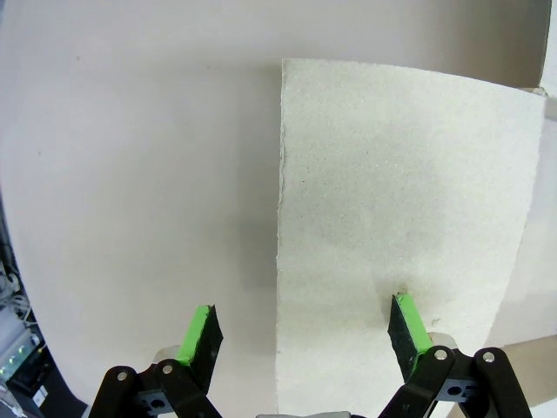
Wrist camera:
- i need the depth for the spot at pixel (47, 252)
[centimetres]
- Maybe 27.1 centimetres.
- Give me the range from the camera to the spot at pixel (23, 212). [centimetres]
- Around 25.9 centimetres.
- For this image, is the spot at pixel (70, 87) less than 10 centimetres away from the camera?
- no
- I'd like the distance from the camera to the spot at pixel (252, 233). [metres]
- The depth is 0.247 metres.
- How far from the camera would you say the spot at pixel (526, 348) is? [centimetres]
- The spot at pixel (526, 348) sits about 26.1 centimetres away.
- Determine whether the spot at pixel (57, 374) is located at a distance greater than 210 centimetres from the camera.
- no
